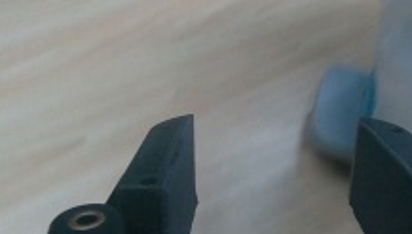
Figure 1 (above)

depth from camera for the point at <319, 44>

0.336 m

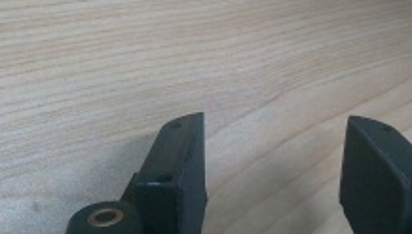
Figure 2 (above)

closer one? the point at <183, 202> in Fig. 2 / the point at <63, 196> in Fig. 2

The point at <183, 202> in Fig. 2

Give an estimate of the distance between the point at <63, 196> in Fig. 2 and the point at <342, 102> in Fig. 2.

0.094 m

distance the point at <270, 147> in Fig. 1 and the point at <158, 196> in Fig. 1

0.206 m

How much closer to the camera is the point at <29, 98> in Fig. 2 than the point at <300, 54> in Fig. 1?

0.207 m

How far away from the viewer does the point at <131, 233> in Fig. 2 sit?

0.065 m

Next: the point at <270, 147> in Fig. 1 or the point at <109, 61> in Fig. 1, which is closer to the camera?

The point at <270, 147> in Fig. 1

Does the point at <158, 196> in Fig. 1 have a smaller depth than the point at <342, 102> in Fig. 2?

Yep

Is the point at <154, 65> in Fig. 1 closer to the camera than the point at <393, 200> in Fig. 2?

Nope

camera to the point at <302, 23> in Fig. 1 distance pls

0.351 m

